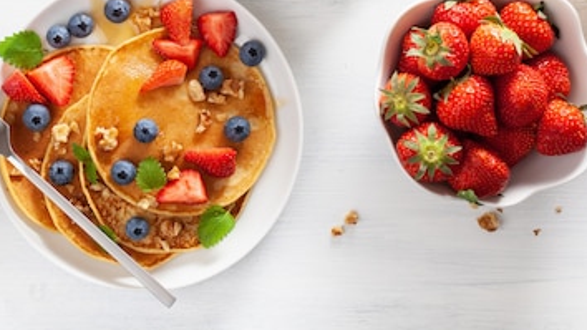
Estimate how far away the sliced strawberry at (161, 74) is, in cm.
95.1
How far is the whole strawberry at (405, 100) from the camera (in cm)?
91.1
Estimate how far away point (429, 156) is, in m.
0.91
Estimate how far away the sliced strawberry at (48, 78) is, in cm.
96.8
